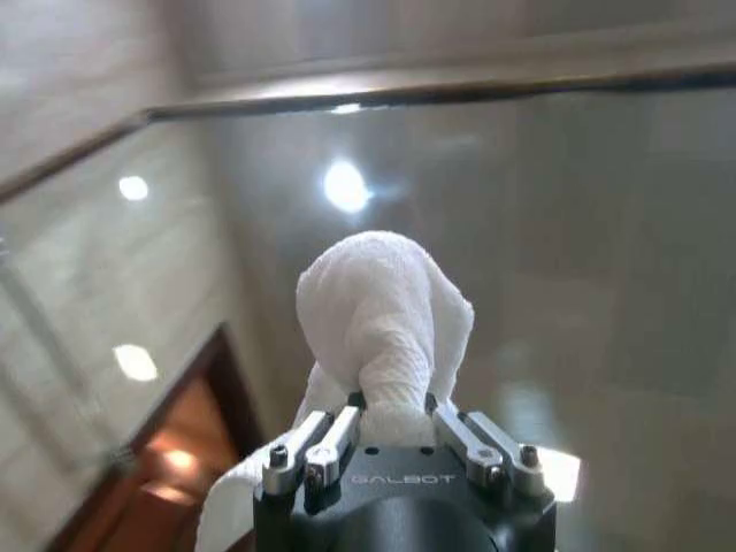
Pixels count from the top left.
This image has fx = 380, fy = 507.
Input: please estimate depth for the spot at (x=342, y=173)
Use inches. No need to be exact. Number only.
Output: 47
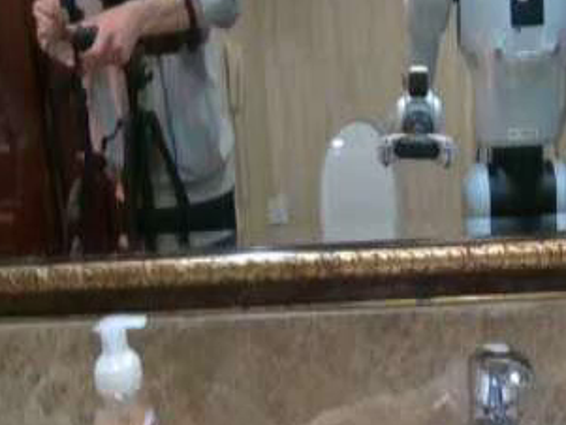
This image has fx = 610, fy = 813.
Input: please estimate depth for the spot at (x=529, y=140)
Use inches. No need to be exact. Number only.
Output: 46
